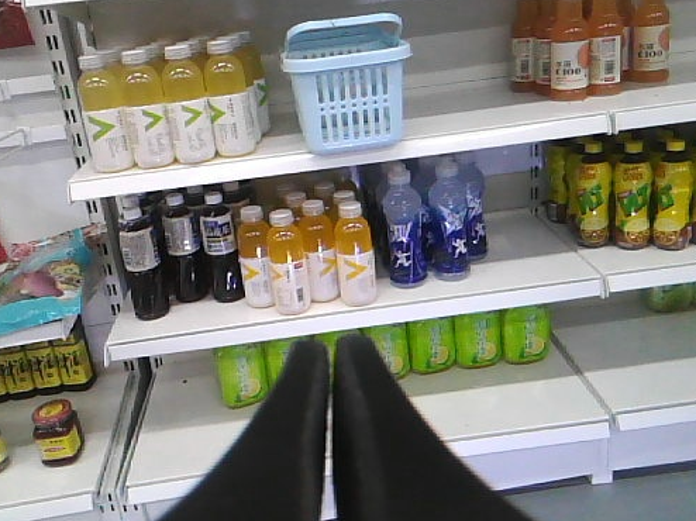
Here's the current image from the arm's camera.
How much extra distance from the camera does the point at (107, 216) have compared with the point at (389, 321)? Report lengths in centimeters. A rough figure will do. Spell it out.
nineteen centimetres
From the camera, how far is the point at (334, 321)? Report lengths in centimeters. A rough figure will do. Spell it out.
one hundred twenty-four centimetres
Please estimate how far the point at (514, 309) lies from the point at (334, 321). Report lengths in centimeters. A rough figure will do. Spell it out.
forty-one centimetres
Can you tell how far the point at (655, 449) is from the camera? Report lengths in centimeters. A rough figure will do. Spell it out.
one hundred thirty-seven centimetres
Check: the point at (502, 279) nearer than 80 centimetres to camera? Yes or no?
no
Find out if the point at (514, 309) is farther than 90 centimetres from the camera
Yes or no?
yes
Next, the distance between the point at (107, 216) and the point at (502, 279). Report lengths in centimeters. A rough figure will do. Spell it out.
eighty-one centimetres
